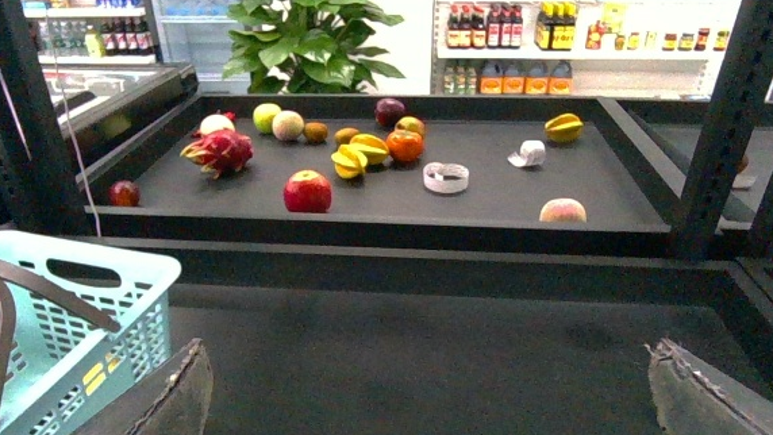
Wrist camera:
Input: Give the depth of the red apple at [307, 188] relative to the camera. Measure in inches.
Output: It's roughly 40.6 inches from the lens.
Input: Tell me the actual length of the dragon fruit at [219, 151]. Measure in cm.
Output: I'd say 13.4 centimeters.
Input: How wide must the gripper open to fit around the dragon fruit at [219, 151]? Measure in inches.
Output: It measures about 3.6 inches.
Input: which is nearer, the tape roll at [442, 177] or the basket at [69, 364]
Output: It looks like the basket is nearer.
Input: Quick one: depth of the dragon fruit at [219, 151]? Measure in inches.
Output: It's 47.4 inches away.
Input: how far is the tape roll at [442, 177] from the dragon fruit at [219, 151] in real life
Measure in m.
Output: 0.499 meters
